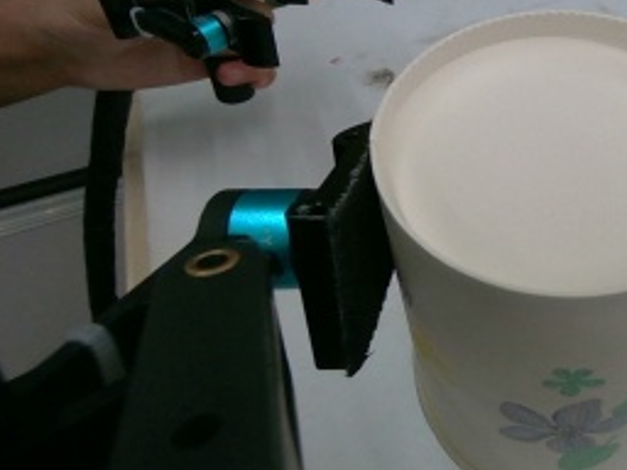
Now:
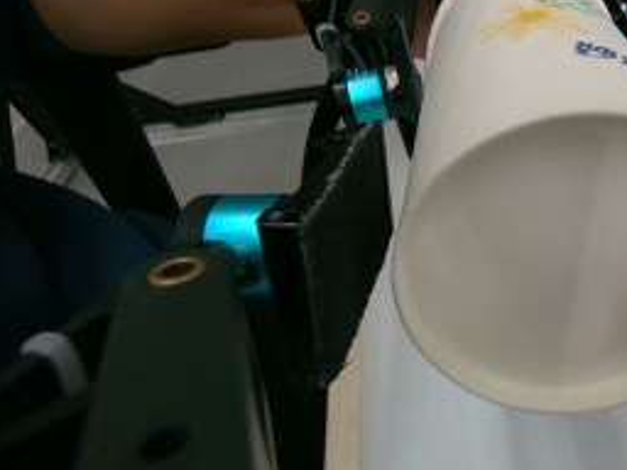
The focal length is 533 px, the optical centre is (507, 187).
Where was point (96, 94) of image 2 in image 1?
out of view
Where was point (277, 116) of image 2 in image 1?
[64, 203]
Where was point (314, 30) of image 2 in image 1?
moved
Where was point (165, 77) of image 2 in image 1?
out of view
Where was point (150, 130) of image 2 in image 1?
out of view
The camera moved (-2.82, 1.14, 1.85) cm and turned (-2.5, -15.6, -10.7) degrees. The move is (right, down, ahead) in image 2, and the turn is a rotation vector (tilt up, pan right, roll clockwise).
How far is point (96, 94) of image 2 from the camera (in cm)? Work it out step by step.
Match in image 1: out of view, so can't triangulate
Depth ≈ 39.5 cm
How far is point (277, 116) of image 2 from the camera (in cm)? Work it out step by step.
Match in image 1: (64, 203)
Lens distortion: small
Without the rotation = (64, 203) rotated by (2.5, 15.6, 10.7) degrees = (273, 121)
Parallax in y = 121 − 116 = 5 px, too small to triangulate
Depth ≈ 135.8 cm
